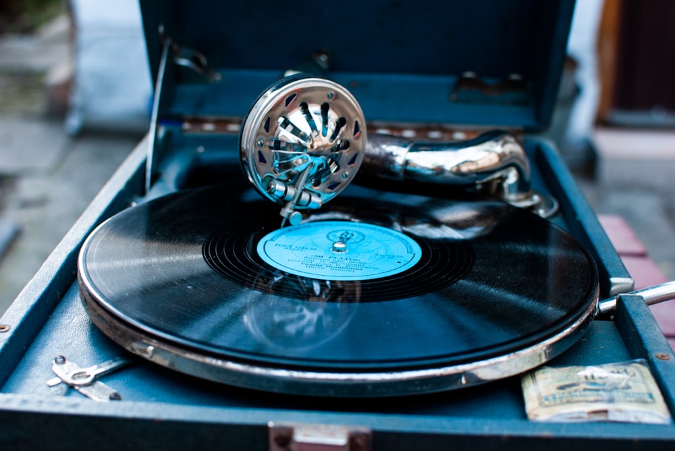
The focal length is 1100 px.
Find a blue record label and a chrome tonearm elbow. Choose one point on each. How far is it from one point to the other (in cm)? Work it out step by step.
Blue record label: at (339, 251), depth ~ 55.8 cm
Chrome tonearm elbow: at (459, 166), depth ~ 62.4 cm
Difference in the image plane ~ 8.2 cm
Depth difference = 62.4 - 55.8 = 6.6 cm
Distance = sqrt(difference in the image plane**2 + depth difference**2) = sqrt(8.2**2 + 6.6**2) = 10.5 cm
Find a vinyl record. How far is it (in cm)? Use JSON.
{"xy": [337, 291], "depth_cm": 51.2}
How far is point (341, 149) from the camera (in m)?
0.585
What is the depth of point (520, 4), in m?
0.716
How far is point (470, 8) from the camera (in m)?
0.722
